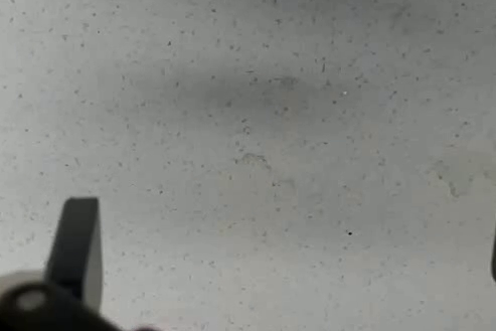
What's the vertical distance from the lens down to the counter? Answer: It's 425 mm up.
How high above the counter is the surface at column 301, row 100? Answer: Its height is 0 mm.
